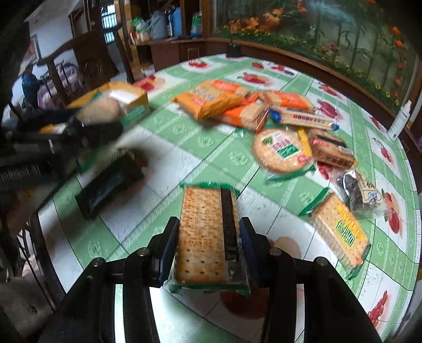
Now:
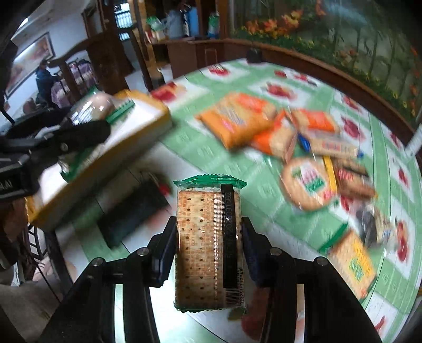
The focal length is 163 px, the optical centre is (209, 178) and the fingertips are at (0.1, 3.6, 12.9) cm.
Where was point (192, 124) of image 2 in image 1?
[169, 108]
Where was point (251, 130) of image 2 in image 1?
[221, 104]
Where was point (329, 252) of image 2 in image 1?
[310, 214]
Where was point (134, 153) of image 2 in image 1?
[114, 135]
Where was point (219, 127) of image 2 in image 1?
[191, 104]
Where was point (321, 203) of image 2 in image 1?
[295, 165]
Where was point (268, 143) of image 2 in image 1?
[238, 116]
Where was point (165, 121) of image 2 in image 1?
[143, 104]
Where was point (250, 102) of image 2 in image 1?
[223, 86]
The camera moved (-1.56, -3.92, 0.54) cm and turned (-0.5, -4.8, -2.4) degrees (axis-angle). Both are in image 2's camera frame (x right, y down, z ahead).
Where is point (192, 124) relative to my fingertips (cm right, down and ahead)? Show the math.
Match in image 1: (169, 108)
Lens distortion: too large to triangulate
Depth by eye ≈ 26.7 cm
Right of the camera ≈ -2.9 cm
Down from the camera ≈ -9.1 cm
From the fingertips = (right, down, depth) - fingertips = (-2.9, -9.1, 26.7) - (0.1, 3.6, 12.9) = (-3.0, -12.7, 13.8) cm
Between the fingers? no
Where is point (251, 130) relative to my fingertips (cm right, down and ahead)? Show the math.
Match in image 1: (221, 104)
Lens distortion: too large to triangulate
Depth by eye ≈ 19.3 cm
Right of the camera ≈ 5.3 cm
Down from the camera ≈ -6.0 cm
From the fingertips = (right, down, depth) - fingertips = (5.3, -6.0, 19.3) - (0.1, 3.6, 12.9) = (5.2, -9.6, 6.4) cm
Between the fingers? no
